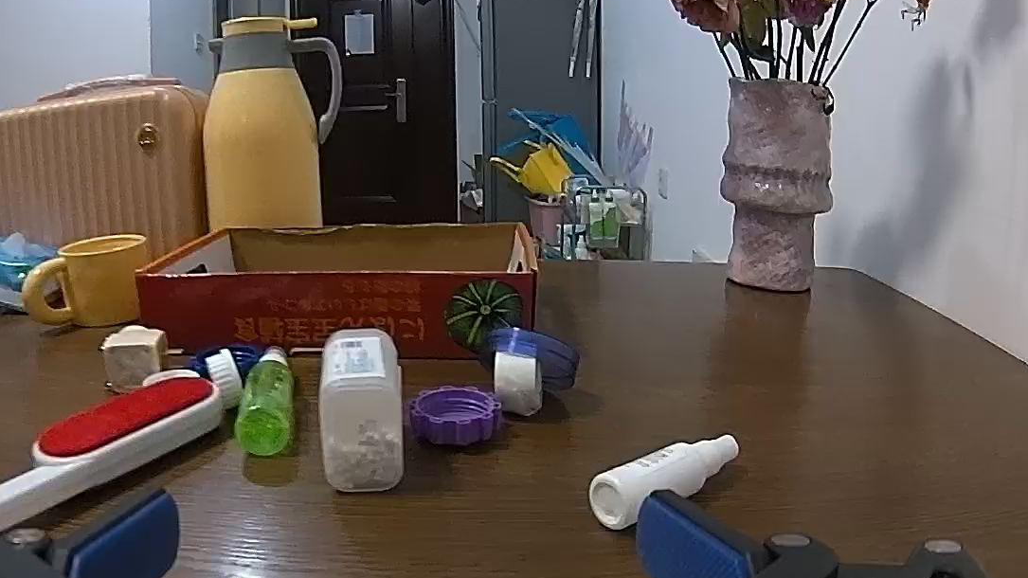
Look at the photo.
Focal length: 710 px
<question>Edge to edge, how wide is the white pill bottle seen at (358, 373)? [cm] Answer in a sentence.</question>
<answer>The breadth of the white pill bottle seen at (358, 373) is about 4.2 cm.</answer>
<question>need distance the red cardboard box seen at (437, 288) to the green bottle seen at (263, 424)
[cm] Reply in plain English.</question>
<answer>Straight-line distance, the red cardboard box seen at (437, 288) to the green bottle seen at (263, 424): 19.0 cm.</answer>
